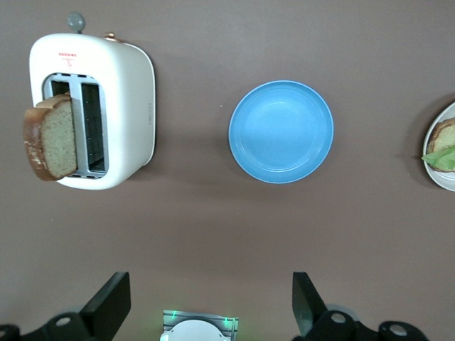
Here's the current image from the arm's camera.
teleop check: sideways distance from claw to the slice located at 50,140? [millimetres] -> Left by 219 mm
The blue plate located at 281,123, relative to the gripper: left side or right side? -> Right
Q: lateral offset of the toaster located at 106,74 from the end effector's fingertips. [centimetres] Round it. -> Left by 16 cm
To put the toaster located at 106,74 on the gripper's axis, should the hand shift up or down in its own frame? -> Up
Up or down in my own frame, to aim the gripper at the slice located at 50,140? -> Up
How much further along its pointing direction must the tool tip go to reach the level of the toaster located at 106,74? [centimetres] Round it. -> About 22 cm
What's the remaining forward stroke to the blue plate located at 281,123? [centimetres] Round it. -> About 38 cm
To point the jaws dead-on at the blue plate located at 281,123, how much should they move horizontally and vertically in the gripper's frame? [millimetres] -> Right by 111 mm, then up by 126 mm
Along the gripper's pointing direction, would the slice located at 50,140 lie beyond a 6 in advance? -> Yes
